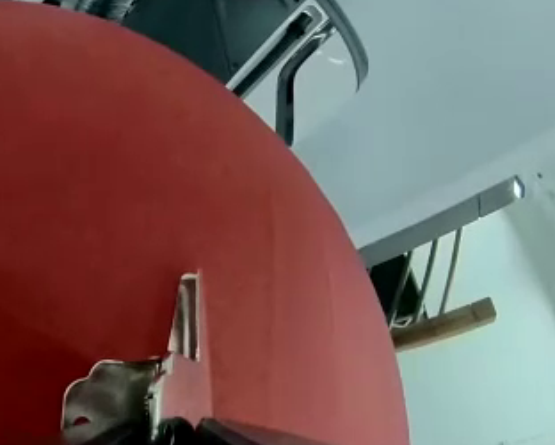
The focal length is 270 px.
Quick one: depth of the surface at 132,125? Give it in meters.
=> 0.186 meters
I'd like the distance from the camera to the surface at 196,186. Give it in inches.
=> 8.3 inches
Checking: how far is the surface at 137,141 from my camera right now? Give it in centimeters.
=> 18.1 centimeters
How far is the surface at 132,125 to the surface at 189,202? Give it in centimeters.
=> 7.5 centimeters
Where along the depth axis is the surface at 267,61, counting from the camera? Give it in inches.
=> 27.9 inches
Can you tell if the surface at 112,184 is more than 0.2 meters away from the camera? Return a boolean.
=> false
